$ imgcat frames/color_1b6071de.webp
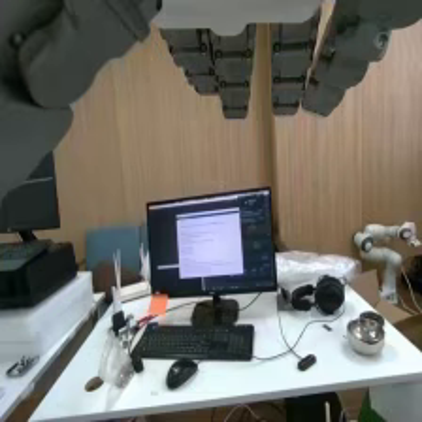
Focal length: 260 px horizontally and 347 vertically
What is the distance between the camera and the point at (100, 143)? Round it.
9ft
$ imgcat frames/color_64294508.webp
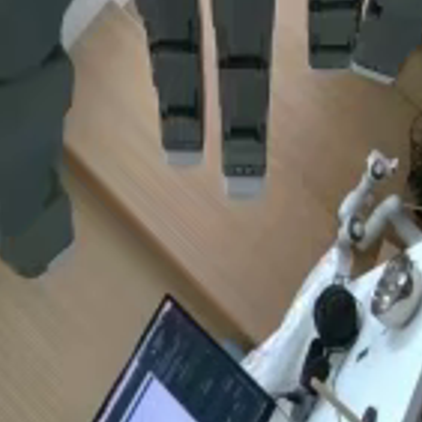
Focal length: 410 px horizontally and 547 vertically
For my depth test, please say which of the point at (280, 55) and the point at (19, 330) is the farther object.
The point at (280, 55)
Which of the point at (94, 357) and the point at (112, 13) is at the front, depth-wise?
The point at (94, 357)
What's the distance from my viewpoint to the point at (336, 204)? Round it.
10ft
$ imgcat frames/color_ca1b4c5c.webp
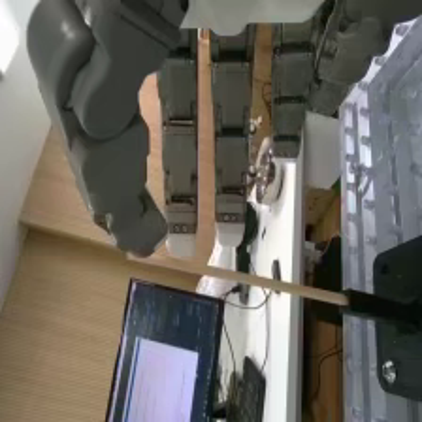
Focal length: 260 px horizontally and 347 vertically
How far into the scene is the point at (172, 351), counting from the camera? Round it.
3ft
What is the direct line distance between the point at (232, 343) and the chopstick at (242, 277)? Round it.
3ft
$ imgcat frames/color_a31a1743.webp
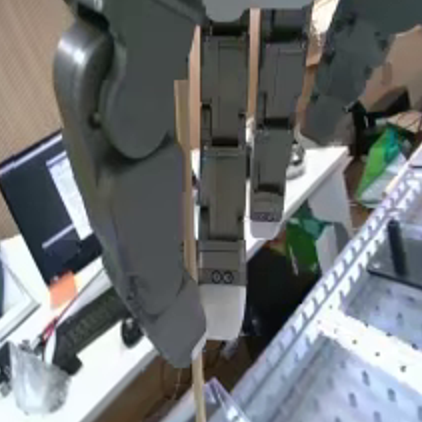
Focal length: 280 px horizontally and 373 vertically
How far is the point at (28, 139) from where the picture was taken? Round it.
7ft
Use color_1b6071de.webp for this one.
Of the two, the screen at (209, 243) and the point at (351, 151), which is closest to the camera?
The screen at (209, 243)
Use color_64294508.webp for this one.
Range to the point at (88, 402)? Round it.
8ft
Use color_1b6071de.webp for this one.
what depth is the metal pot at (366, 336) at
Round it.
3ft
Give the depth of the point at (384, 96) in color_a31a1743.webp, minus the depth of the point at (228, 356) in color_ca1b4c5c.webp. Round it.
5ft
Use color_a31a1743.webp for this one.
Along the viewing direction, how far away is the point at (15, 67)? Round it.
7ft
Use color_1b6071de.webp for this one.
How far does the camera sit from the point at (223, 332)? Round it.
3ft
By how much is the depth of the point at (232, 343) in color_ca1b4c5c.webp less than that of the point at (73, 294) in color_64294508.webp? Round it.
6ft
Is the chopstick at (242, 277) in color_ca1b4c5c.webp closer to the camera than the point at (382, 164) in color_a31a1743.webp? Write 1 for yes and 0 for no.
1
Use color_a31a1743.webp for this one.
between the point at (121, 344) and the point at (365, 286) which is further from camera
The point at (121, 344)
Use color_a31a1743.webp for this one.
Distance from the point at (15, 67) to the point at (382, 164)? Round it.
9ft
